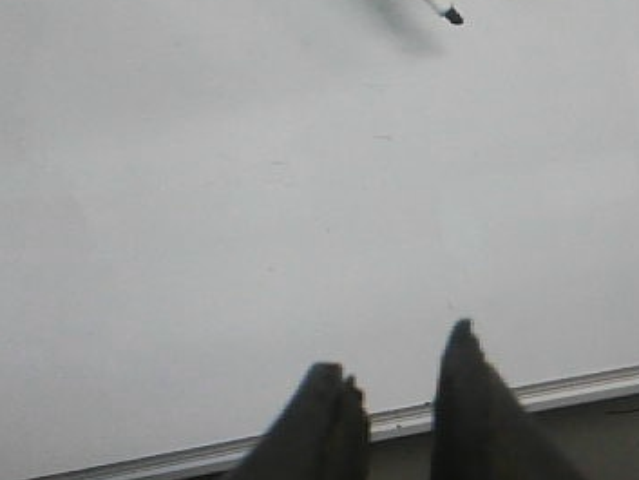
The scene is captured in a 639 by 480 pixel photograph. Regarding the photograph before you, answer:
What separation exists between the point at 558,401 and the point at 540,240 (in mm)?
99

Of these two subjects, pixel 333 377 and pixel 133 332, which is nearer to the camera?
pixel 333 377

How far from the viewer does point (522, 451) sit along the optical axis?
0.093m

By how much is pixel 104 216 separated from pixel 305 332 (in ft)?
0.358

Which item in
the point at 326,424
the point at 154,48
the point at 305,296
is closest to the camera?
the point at 326,424

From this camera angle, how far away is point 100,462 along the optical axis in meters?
0.475

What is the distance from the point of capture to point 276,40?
0.363 meters

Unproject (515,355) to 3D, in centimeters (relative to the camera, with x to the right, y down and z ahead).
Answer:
(10.0, 6.0, 44.9)

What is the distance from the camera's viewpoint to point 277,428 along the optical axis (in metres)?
0.103

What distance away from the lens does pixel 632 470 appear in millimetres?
1106

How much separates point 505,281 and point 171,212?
161 millimetres

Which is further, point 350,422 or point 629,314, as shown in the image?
point 629,314

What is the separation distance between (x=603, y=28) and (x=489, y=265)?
0.403 feet

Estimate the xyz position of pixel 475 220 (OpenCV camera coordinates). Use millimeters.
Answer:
(72, -9, 407)

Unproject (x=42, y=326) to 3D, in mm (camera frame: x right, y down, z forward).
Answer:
(-128, 40, 431)

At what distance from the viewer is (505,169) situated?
394 mm

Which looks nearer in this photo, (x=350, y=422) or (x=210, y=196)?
(x=350, y=422)

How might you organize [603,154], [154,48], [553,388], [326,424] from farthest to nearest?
[553,388]
[603,154]
[154,48]
[326,424]

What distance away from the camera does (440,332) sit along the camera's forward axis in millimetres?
440

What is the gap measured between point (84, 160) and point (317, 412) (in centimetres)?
30.4

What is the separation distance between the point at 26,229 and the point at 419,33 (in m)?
0.191

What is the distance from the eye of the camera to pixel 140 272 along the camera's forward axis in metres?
0.418

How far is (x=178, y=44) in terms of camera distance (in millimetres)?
363
